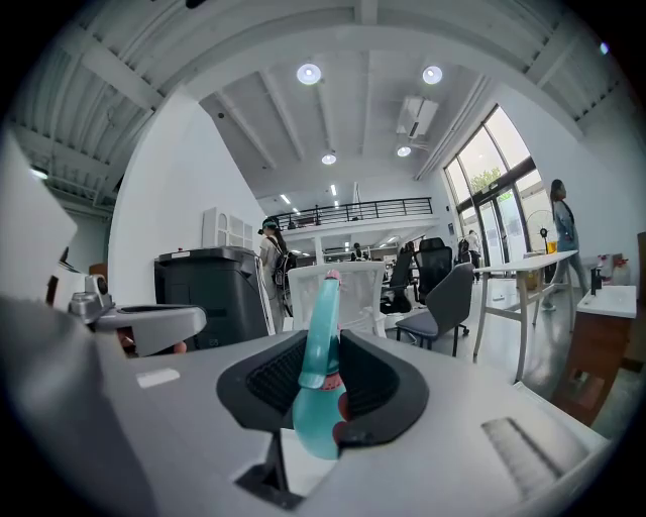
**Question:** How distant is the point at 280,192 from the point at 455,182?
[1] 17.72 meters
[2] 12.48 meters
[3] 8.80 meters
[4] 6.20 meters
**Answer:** [4]

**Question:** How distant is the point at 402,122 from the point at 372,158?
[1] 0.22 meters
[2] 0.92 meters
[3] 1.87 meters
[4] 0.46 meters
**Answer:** [3]

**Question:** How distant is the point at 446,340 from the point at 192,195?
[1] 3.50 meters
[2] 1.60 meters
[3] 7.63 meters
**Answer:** [1]

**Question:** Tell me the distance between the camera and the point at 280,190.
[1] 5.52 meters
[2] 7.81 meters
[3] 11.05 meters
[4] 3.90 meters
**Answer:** [1]

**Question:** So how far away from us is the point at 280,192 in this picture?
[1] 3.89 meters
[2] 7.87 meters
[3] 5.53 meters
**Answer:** [3]

